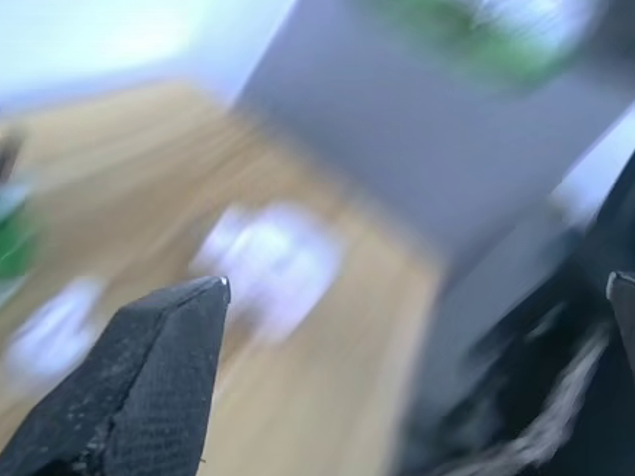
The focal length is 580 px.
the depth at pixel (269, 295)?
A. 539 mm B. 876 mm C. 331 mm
C
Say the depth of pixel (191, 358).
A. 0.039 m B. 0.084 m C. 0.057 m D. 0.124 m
B
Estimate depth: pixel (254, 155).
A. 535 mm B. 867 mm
A
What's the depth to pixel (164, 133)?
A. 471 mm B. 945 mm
A
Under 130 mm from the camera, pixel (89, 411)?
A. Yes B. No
A
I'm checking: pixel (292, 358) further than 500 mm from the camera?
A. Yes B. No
B
